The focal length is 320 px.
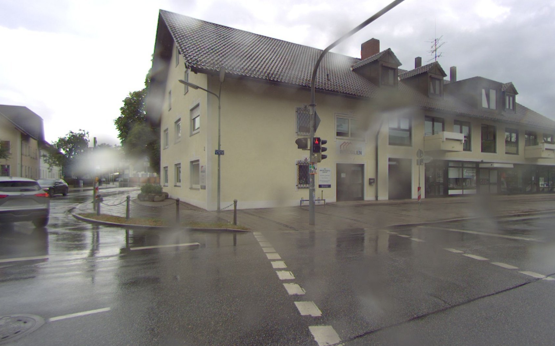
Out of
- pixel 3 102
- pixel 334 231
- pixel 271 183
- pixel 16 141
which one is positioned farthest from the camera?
pixel 3 102

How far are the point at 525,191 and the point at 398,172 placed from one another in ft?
53.3

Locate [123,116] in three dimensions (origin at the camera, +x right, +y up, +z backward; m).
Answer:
(-14.99, 5.27, -31.55)

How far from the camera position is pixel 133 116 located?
31.1 metres

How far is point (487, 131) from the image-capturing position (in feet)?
89.0

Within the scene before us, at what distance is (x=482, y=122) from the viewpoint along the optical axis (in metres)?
26.2

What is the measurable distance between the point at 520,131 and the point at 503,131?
2.11 metres

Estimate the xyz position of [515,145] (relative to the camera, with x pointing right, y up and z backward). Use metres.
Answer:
(20.86, 2.33, -28.06)

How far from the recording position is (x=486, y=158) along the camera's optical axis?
1019 inches

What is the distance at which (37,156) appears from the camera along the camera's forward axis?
6091cm

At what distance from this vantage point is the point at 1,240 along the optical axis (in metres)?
9.10

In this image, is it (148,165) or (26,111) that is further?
(26,111)

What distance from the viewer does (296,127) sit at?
677 inches

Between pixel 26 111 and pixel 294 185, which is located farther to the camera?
pixel 26 111

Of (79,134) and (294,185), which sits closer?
(294,185)

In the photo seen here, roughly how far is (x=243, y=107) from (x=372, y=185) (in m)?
9.36

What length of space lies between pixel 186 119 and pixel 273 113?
16.6ft

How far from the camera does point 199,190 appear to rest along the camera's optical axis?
15555 millimetres

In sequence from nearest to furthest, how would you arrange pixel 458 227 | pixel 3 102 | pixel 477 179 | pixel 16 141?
pixel 458 227 → pixel 477 179 → pixel 16 141 → pixel 3 102

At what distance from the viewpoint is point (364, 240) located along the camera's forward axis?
19.3 metres

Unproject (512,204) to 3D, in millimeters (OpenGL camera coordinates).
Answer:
(13882, -1806, -18882)

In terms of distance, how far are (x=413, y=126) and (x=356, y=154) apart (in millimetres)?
5392

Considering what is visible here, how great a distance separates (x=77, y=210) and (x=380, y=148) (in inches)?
653
